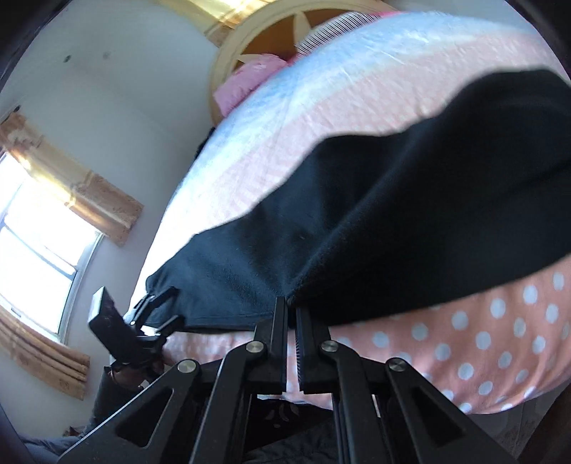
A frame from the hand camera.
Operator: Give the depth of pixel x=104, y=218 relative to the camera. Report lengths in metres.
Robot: 1.142 metres
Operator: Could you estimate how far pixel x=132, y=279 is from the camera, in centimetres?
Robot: 128.4 centimetres
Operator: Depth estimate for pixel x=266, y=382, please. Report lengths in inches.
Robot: 2.5 inches
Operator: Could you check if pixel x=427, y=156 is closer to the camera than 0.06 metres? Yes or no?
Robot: No
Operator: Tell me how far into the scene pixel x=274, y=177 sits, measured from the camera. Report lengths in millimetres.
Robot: 282 millimetres
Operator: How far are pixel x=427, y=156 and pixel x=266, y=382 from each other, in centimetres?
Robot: 14.6 centimetres
